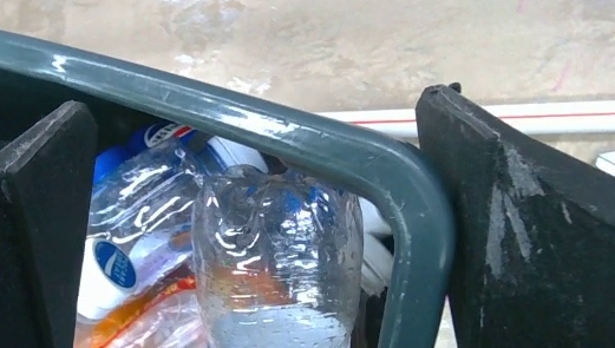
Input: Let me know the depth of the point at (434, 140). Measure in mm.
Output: Roughly 122 millimetres.
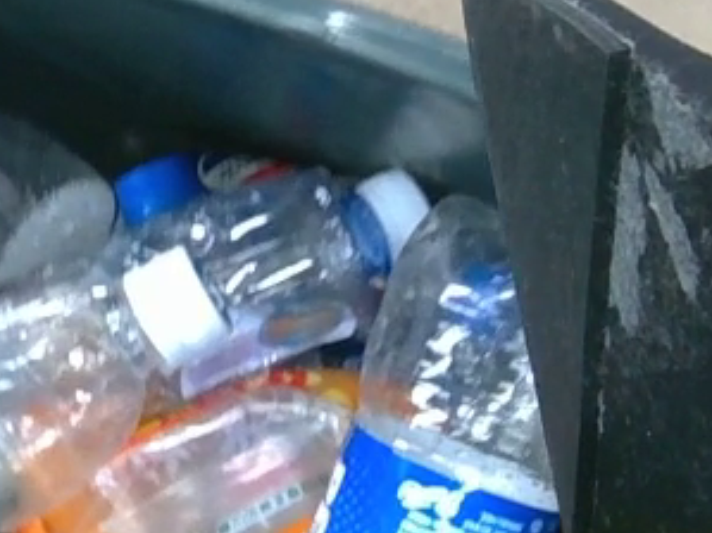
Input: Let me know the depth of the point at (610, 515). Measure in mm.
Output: Roughly 105 millimetres.
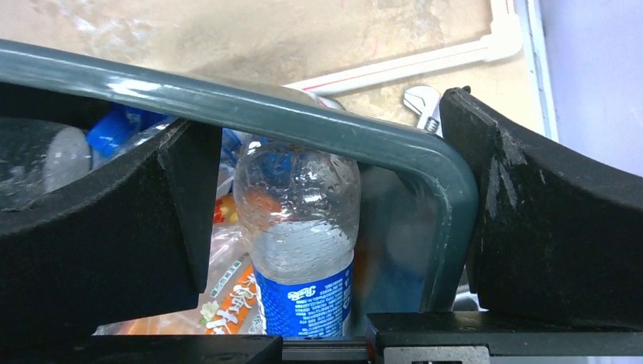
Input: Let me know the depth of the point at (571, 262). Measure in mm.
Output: Roughly 69 millimetres.
